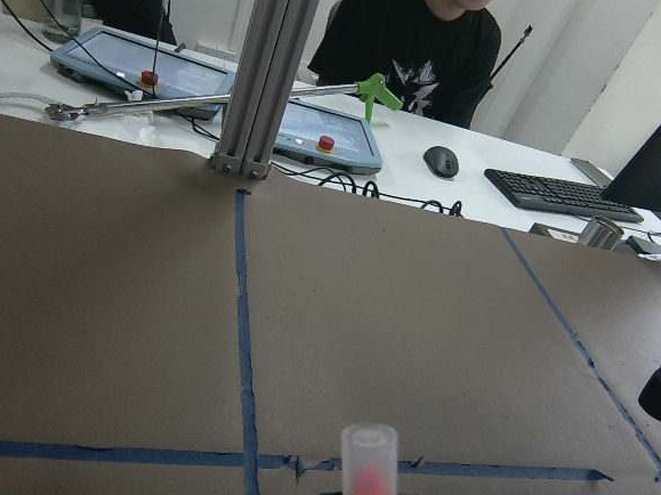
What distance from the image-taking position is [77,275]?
17.42 inches

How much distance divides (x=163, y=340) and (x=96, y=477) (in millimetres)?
119

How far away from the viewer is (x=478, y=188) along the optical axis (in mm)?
1166

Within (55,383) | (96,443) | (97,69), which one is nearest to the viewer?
(96,443)

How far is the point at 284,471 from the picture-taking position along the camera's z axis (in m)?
0.37

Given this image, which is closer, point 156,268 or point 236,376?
point 236,376

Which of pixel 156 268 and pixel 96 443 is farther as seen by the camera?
pixel 156 268

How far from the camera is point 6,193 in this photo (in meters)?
0.49

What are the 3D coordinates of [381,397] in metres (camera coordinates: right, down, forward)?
(0.044, 0.128, 0.452)

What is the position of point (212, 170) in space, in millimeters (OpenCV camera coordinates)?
(-143, -94, 644)

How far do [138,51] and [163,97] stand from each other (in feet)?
0.63

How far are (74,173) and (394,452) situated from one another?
0.51m

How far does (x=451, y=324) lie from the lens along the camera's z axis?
567 mm

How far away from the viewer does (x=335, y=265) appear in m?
0.58

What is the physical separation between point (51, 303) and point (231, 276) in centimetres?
15.4

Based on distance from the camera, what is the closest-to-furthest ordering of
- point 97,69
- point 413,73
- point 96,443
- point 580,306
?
1. point 96,443
2. point 580,306
3. point 97,69
4. point 413,73

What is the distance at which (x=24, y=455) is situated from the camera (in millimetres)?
319

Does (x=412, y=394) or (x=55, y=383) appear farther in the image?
(x=412, y=394)

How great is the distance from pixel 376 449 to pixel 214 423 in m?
0.26

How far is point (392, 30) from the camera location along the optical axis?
130.4cm

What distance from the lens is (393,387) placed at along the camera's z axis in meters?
0.47

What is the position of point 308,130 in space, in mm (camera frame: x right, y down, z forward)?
(-42, -227, 1029)

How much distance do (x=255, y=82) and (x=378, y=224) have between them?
23.1 centimetres
